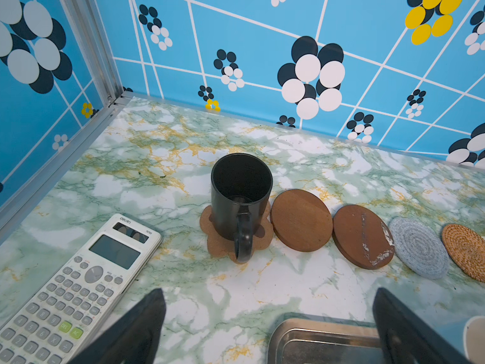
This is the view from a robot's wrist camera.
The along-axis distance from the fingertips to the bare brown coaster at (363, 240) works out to 215 mm.
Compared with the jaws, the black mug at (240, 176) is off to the left.
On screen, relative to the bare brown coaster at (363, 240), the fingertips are lower.
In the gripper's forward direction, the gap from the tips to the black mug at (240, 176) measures 228 mm.
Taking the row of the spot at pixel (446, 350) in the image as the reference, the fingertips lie above it.
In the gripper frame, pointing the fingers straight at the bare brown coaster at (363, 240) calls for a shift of 165 mm right and 164 mm down.
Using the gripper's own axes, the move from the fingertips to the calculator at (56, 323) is 220 mm left, 142 mm down and 77 mm forward.
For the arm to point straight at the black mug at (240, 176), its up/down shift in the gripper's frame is 57 mm down.
